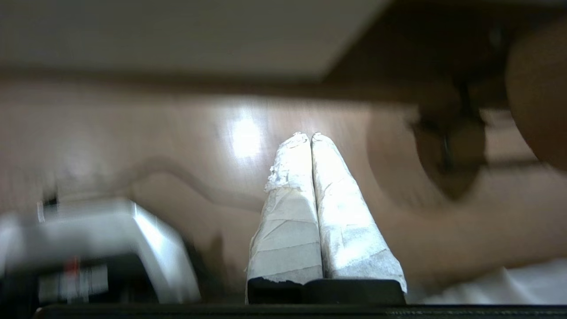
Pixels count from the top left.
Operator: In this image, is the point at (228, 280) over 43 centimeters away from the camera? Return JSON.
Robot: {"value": true}
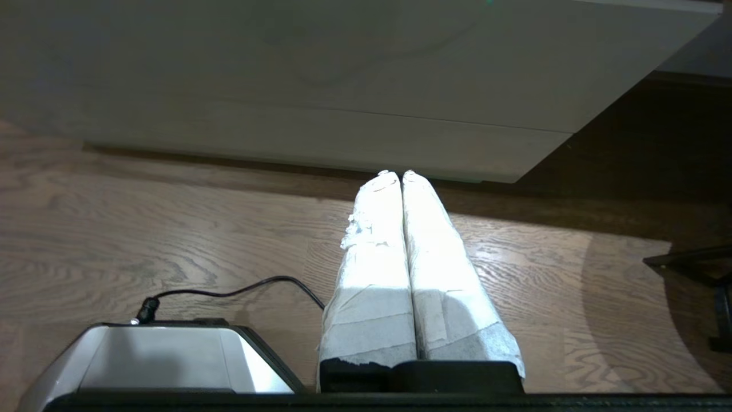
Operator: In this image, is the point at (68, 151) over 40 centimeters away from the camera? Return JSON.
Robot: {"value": true}
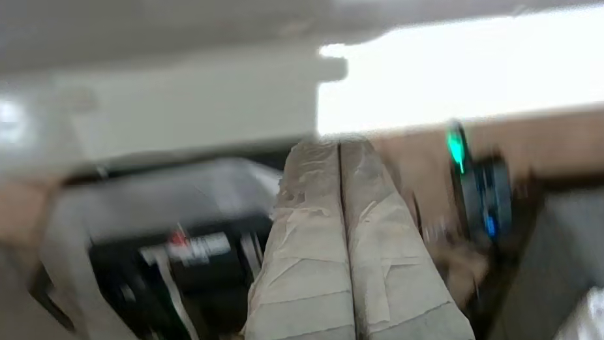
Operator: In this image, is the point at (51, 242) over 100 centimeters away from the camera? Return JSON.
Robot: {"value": false}
